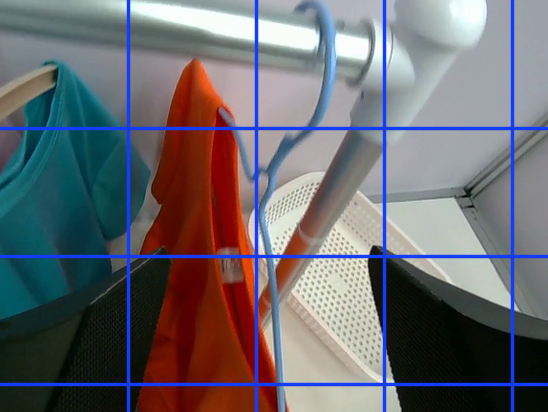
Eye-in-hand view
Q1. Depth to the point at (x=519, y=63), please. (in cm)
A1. roughly 57.7 centimetres

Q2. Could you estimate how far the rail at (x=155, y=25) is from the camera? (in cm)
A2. roughly 11.7 centimetres

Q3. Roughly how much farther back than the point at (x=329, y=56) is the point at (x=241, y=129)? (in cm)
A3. roughly 41.1 centimetres

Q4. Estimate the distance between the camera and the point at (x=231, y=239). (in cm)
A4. roughly 28.2 centimetres

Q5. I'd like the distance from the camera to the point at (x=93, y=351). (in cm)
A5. roughly 8.7 centimetres

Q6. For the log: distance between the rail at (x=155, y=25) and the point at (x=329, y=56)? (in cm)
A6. roughly 5.7 centimetres

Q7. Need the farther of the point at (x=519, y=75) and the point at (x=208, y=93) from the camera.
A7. the point at (x=519, y=75)

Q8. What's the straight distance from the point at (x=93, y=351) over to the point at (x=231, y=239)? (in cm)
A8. roughly 19.5 centimetres

